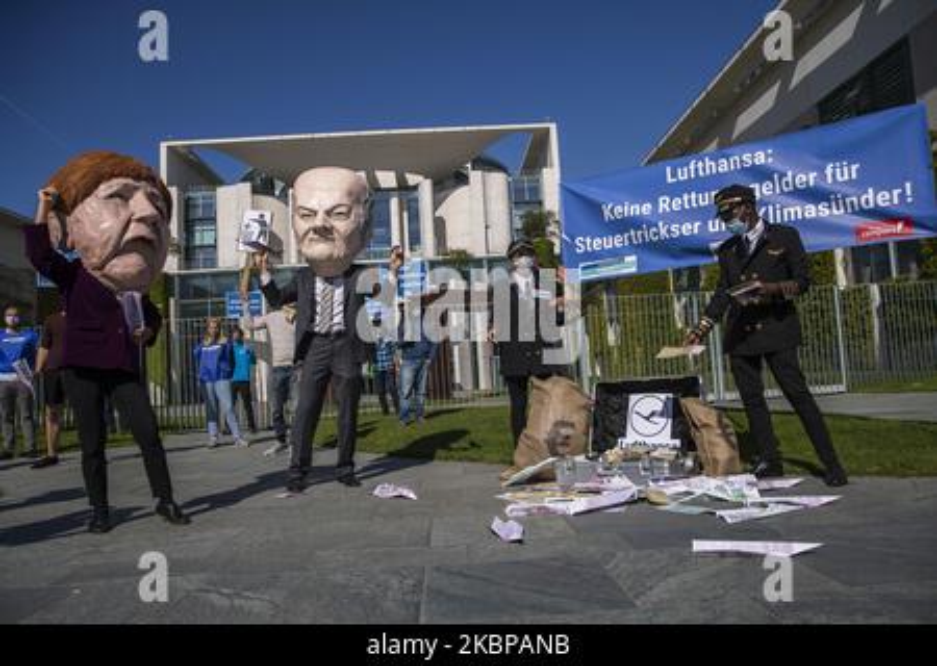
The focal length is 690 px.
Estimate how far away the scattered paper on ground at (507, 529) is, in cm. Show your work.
Edge pixels: (490, 529), (524, 529)
Physical span ≈ 17.0 cm
Span in pixels = 524 − 490 = 34 px
Depth = focal length × physical span ÷ span in pixels = 690 × 17.0 ÷ 34 = 345.0 cm
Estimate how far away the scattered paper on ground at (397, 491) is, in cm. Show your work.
Edge pixels: (371, 493), (417, 495)
Physical span ≈ 31.7 cm
Span in pixels = √((417 − 371)² + (495 − 493)²) = 46 px
Depth = focal length × physical span ÷ span in pixels = 690 × 31.7 ÷ 46 = 475.5 cm
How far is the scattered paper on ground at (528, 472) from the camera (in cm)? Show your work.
Edge pixels: (501, 485), (556, 459)
Physical span ≈ 43.1 cm
Span in pixels = √((556 − 501)² + (485 − 459)²) = 61 px
Depth = focal length × physical span ÷ span in pixels = 690 × 43.1 ÷ 61 = 487.5 cm
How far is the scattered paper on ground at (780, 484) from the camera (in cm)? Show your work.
Edge pixels: (757, 483), (803, 482)
Physical span ≈ 29.9 cm
Span in pixels = √((803 − 757)² + (483 − 482)²) = 46 px
Depth = focal length × physical span ÷ span in pixels = 690 × 29.9 ÷ 46 = 448.5 cm
